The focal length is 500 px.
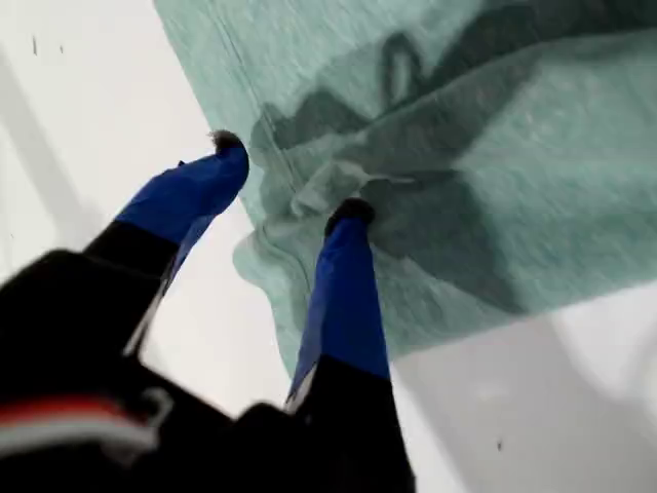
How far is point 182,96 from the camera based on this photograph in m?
0.175

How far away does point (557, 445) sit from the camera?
0.138 m

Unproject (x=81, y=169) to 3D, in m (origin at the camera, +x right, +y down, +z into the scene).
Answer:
(-0.108, -0.034, 0.224)

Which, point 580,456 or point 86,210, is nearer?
point 580,456

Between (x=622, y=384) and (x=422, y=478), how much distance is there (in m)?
0.078

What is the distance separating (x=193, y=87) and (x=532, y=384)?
141 mm

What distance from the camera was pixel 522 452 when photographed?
0.478 feet

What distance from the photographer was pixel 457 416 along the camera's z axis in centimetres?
15.5

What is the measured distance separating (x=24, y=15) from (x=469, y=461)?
0.243 meters

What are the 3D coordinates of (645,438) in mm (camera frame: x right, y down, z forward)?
(77, 46, 123)

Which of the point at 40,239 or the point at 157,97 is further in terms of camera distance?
the point at 40,239

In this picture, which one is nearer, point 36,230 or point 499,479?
point 499,479

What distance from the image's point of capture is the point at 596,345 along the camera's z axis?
0.405 ft

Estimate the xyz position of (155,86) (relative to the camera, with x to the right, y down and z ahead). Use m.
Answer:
(-0.060, -0.057, 0.179)

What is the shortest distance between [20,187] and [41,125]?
0.050 m

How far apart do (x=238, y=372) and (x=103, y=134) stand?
0.113 meters

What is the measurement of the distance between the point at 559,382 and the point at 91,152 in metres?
0.195

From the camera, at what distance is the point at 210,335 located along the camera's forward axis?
0.214 m

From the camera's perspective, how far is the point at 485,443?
153 mm

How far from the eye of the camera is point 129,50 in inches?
7.13

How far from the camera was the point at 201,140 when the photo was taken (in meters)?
0.177
